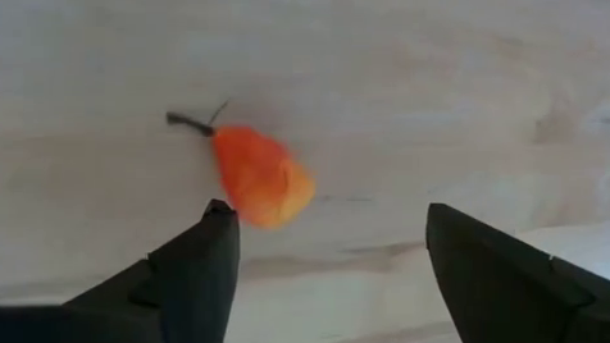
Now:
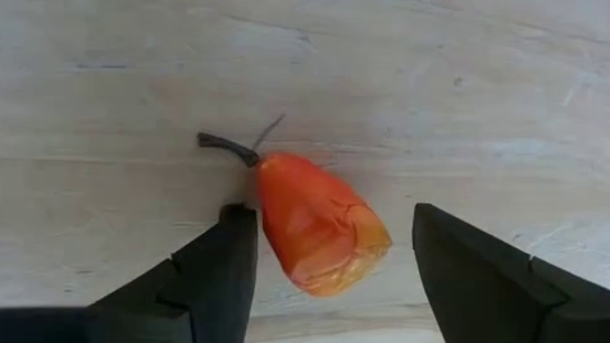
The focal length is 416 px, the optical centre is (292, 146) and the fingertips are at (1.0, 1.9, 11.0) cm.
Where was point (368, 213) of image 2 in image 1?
[299, 168]
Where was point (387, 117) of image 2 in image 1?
[313, 96]
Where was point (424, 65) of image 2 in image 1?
[338, 57]
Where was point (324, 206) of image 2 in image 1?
[266, 164]
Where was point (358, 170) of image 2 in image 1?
[293, 137]
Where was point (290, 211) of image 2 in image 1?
[239, 169]
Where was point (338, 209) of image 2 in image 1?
[277, 166]
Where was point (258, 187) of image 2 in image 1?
[214, 152]
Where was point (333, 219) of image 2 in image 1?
[272, 174]
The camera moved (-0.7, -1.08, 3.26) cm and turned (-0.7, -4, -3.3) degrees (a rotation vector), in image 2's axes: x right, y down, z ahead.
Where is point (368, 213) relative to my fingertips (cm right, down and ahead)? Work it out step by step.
In image 1: (299, 168)
Lens distortion: small
With the camera's turn undone = (299, 168) rotated by (0.7, 4, 3.3) degrees = (327, 164)
Disparity in y = 164 - 213 = -49 px
Pixels from centre = 164 - 146 = 18 px
Depth = (focal length * move down - pixels from centre * move ahead) / disparity = (416 * (-1.08) - 18 * 3.26) / (-49) = (-449.28 - 58.68) / (-49) = -507.96 / (-49) = 10.4 cm
Right of the camera = (x - centre x) * depth / focal length = (368 - 292) * 10.4 / 416 = 1.9 cm
Down from the camera = (y - centre y) * depth / focal length = (213 - 146) * 10.4 / 416 = 1.7 cm
From the fingertips = (right, down, depth) - fingertips = (1.9, 1.7, 10.4) - (1.0, 1.9, 11.0) = (0.9, -0.2, -0.6) cm
Between the fingers? yes
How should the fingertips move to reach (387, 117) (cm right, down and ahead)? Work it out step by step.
In image 1: (313, 96)
Lens distortion: small
With the camera's turn undone = (313, 96) rotated by (0.7, 4, 3.3) degrees = (345, 93)
Disparity in x = 345 - 387 = -42 px
Pixels from centre = 345 - 292 = 53 px
Depth = (focal length * move right - pixels from centre * move ahead) / disparity = (416 * (-0.7) - 53 * 3.26) / (-42) = (-291.2 - 172.78) / (-42) = -463.98 / (-42) = 11.0 cm
Right of the camera = (x - centre x) * depth / focal length = (387 - 292) * 11.0 / 416 = 2.5 cm
Down from the camera = (y - centre y) * depth / focal length = (117 - 146) * 11.0 / 416 = -0.8 cm
From the fingertips = (right, down, depth) - fingertips = (2.5, -0.8, 11.0) - (1.0, 1.9, 11.0) = (1.5, -2.7, 0.0) cm
Between the fingers? no
